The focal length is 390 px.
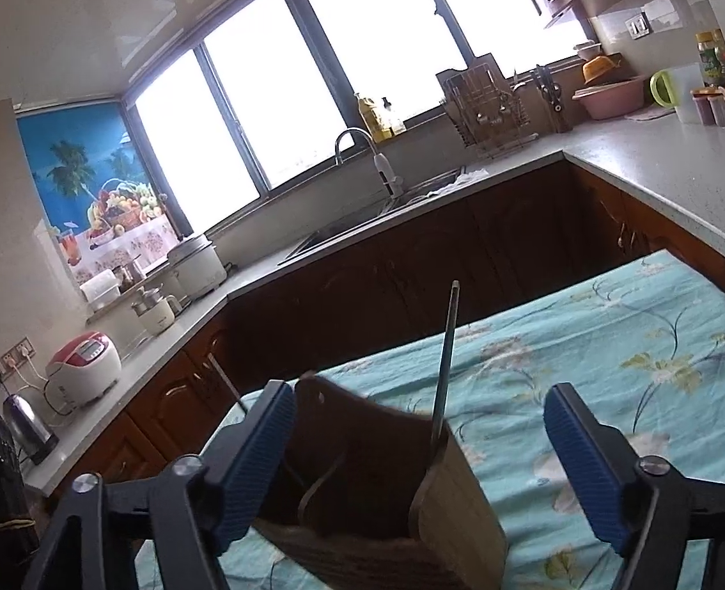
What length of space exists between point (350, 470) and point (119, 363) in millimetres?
1395

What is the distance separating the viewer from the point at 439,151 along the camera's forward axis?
1.693 m

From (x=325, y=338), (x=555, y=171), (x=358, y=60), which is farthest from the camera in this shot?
(x=358, y=60)

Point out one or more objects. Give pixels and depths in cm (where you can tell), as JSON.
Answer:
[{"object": "rice cooker", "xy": [84, 359], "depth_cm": 111.4}, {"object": "kettle", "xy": [27, 428]}, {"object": "dish rack", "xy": [486, 111], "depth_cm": 138.8}]

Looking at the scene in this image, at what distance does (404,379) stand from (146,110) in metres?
2.578

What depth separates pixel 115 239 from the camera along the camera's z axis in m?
1.891

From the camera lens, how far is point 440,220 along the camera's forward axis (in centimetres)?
126.4

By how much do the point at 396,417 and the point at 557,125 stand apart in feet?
5.045

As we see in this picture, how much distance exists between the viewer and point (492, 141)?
1.439 m

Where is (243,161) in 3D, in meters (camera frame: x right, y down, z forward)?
(-0.706, -0.755, 2.122)

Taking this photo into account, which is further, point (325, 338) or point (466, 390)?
point (325, 338)

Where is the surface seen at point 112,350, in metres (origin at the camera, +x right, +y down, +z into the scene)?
(-0.934, 0.208, 1.242)

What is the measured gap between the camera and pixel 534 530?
0.773 ft

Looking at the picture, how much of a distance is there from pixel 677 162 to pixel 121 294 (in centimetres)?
217.9

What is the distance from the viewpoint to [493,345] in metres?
0.462

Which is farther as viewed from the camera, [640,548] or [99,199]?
[99,199]

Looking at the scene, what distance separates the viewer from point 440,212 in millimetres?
1251

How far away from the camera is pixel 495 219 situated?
1218mm
